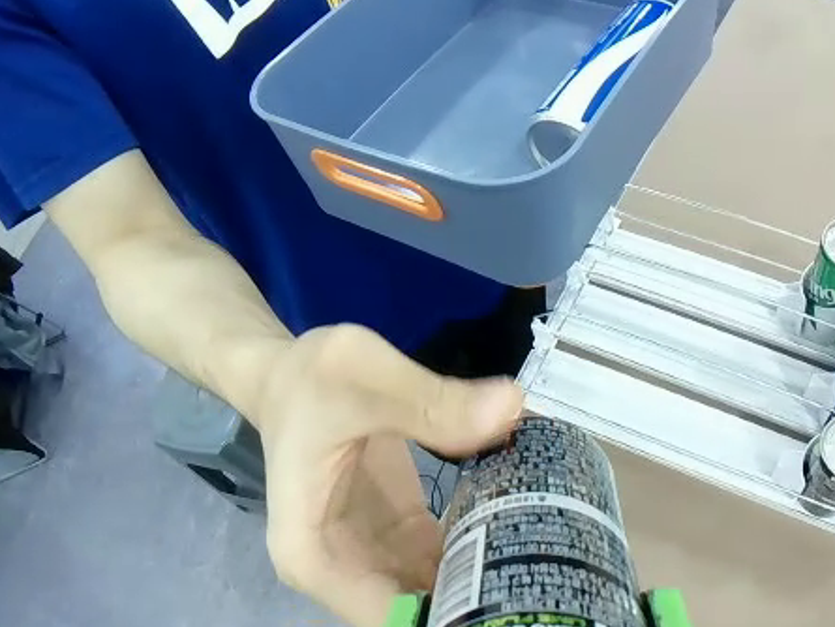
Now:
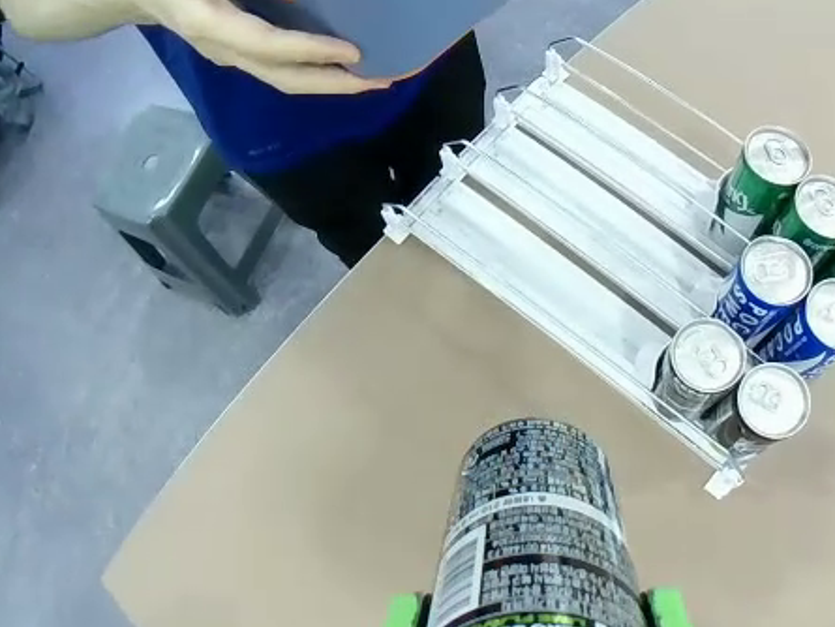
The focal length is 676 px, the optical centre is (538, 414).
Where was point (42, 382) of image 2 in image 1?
[137, 622]
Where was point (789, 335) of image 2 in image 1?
out of view
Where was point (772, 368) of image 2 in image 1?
out of view
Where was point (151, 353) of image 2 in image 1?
[243, 576]
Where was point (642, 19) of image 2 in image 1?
[669, 146]
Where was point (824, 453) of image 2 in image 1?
out of view
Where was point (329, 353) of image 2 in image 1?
hidden
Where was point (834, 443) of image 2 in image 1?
out of view
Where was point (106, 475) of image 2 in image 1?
out of view
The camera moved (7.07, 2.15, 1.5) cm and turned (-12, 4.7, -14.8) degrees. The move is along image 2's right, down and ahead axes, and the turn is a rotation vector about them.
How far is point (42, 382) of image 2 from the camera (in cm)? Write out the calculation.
Same point in image 1: (137, 622)
Lens distortion: too large to triangulate
Depth ≈ 149.0 cm
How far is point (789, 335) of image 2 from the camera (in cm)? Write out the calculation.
Same point in image 1: out of view, so can't triangulate
Depth ≈ 46.1 cm
